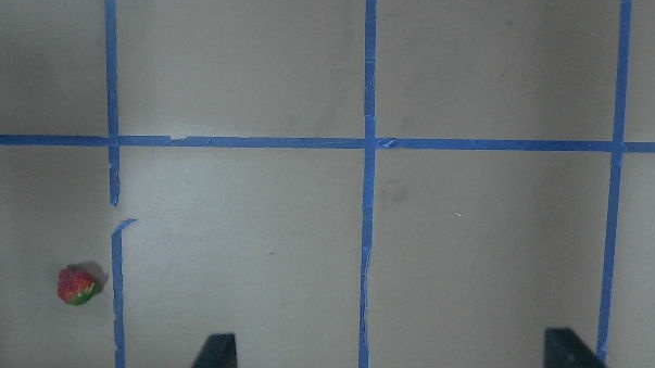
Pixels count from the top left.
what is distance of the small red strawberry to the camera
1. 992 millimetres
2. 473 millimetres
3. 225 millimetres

2

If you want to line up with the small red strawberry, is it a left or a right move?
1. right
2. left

2

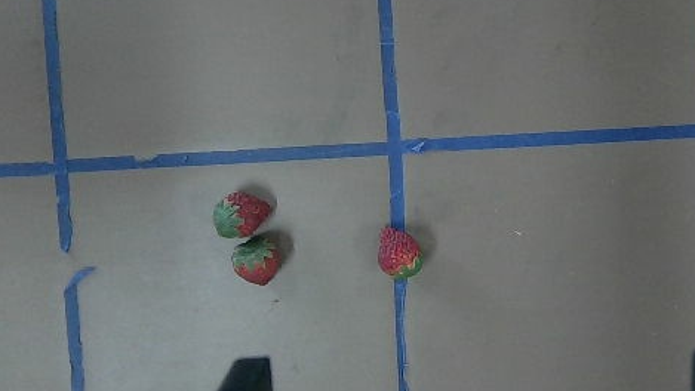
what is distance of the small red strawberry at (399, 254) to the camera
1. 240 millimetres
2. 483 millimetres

2

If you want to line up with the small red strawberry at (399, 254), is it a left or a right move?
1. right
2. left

2

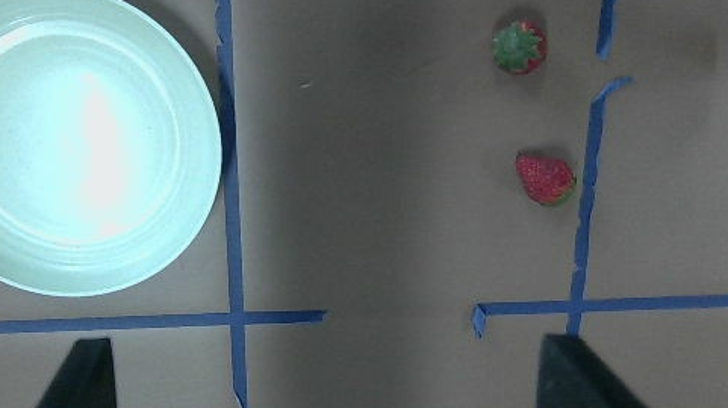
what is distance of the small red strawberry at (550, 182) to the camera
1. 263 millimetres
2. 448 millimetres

2

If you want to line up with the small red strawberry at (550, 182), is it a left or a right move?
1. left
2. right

2

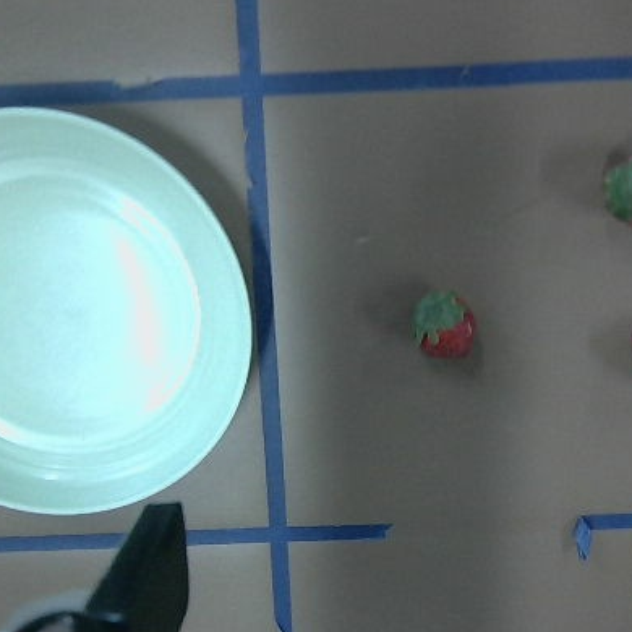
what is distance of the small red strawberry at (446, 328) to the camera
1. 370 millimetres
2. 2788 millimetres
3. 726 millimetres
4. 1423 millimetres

1

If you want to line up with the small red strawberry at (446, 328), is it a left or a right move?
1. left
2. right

2

